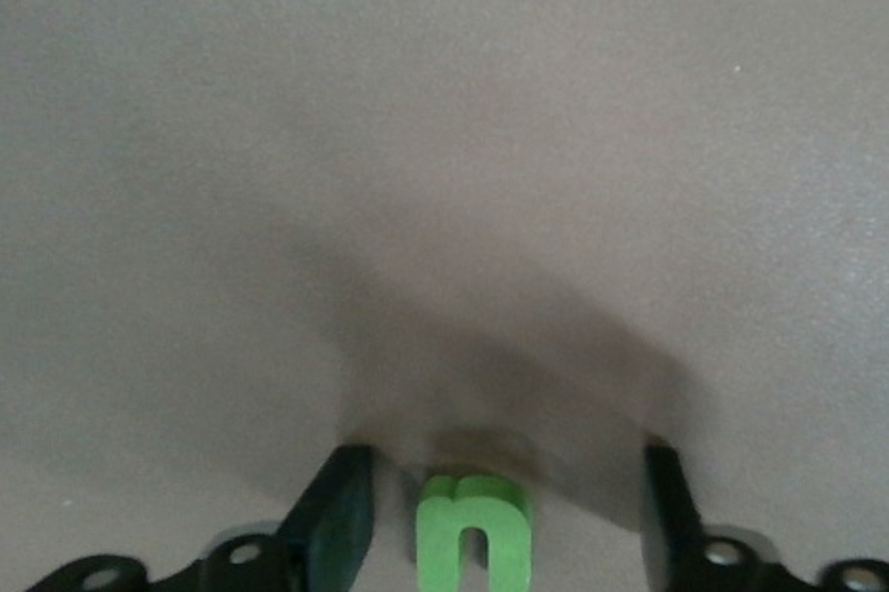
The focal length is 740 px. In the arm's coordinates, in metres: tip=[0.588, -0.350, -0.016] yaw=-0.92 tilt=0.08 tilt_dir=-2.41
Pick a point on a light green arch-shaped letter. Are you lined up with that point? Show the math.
Light green arch-shaped letter: pixel (484, 503)
Going straight down, the gripper lands at: (506, 509)
Gap right in the picture ≈ -0.004 m
Gap up in the picture ≈ 0.010 m
Picture right, in the arm's axes = (cos(yaw), sin(yaw)) = (cos(-0.92), sin(-0.92)) = (0.606, -0.796)
Picture up, in the arm's axes = (-sin(yaw), cos(yaw)) = (0.796, 0.606)
Move = gap right × picture right + gap up × picture up = -0.004 × (0.606, -0.796) + 0.010 × (0.796, 0.606) = (0.006, 0.009) m
New position = tip + move = (0.588, -0.350) + (0.006, 0.009) = (0.594, -0.341) m
Distance to move = √(0.006² + 0.009²) = 0.011 m
Lined up (within 0.02 m)? 0.011 < 0.02, so yes
